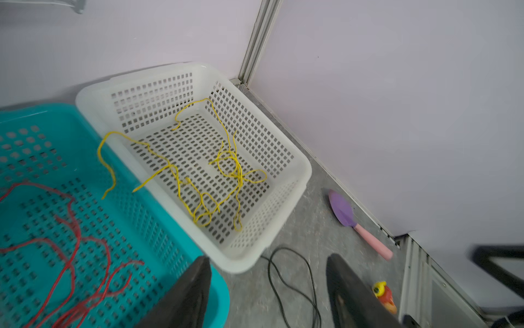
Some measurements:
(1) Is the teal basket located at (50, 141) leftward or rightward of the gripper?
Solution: left
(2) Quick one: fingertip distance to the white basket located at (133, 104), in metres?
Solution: 0.379 metres
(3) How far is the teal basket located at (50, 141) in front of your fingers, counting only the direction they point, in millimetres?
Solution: 190 millimetres
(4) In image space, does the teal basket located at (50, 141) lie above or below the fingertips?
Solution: above
